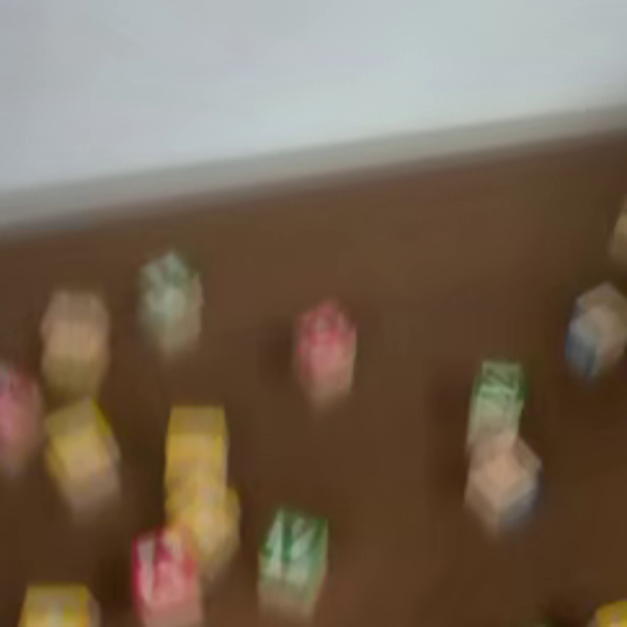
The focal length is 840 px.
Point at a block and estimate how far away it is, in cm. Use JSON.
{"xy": [298, 540], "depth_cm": 47.1}
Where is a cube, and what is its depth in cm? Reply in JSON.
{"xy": [602, 321], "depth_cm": 56.3}
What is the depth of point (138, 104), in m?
0.59
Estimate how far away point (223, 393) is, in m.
0.55
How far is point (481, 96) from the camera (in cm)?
67.9
